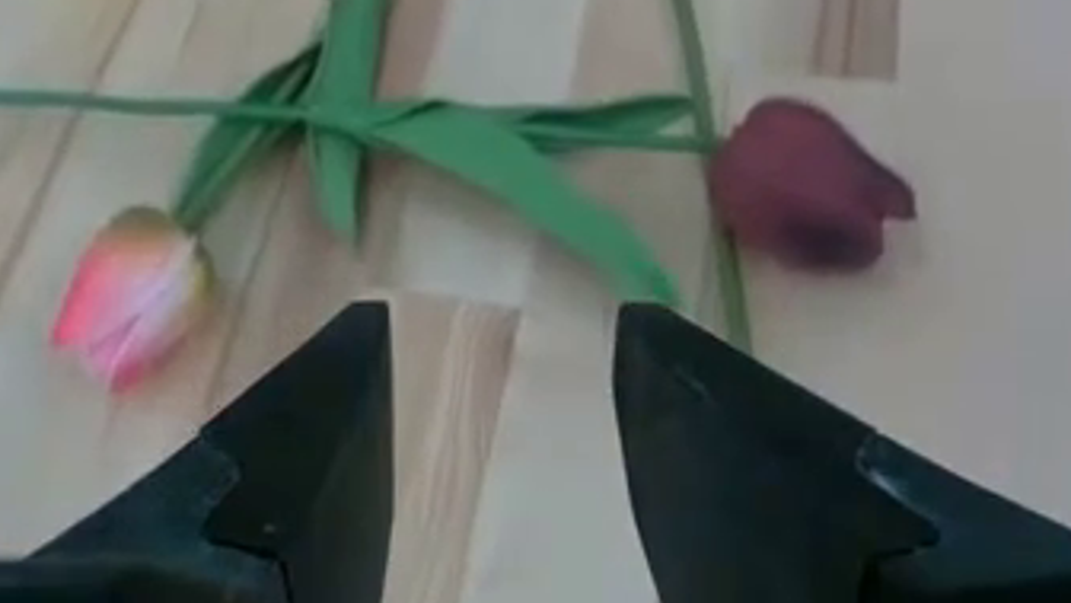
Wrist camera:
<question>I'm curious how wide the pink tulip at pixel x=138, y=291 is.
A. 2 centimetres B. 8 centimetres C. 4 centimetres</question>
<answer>C</answer>
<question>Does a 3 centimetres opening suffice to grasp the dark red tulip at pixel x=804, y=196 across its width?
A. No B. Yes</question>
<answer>A</answer>
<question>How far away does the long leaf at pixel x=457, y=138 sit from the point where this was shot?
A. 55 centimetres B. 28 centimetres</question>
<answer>B</answer>
